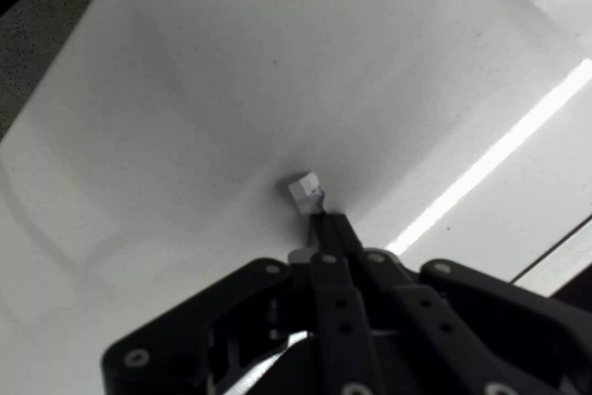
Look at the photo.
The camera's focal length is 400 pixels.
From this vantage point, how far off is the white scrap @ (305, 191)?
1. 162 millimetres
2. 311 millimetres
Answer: 1
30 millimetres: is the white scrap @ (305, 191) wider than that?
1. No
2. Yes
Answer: 1
